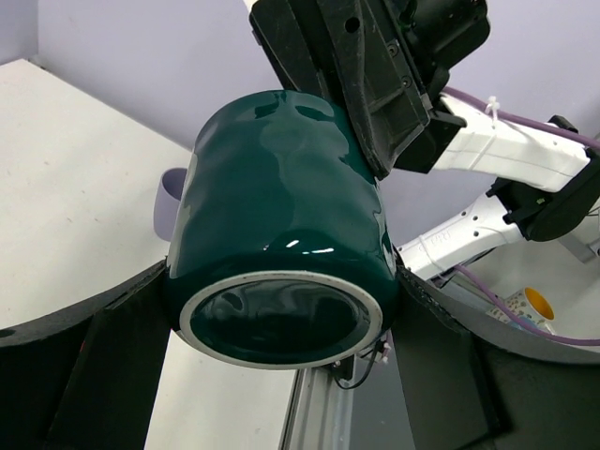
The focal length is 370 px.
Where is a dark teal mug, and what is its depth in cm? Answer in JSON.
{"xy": [274, 219], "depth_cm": 10.4}
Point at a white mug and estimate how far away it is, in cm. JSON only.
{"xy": [528, 304], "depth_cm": 78.1}
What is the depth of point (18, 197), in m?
0.521
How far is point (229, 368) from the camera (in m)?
0.508
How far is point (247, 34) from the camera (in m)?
0.649
